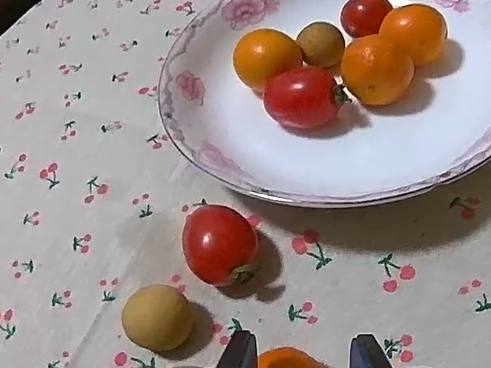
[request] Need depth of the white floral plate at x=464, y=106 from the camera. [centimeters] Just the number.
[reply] 25.3
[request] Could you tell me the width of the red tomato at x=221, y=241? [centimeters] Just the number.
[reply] 3.1
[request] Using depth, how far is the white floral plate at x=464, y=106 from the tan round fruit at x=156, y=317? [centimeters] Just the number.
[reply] 17.2
